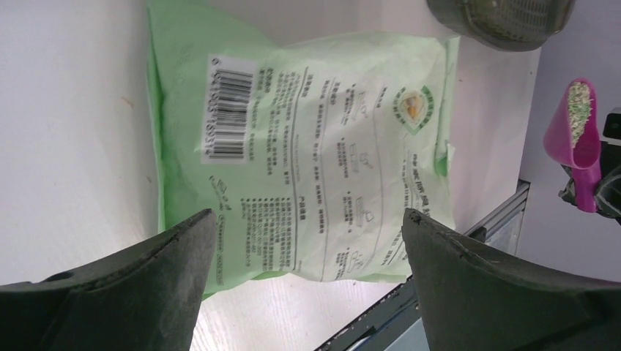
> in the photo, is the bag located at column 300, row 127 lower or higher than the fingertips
higher
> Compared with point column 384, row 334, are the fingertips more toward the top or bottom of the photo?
top
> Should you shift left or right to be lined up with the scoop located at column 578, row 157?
right
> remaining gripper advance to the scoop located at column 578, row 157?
approx. 173 mm
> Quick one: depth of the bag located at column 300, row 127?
approx. 241 mm
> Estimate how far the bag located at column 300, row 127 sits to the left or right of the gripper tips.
left by 7 mm
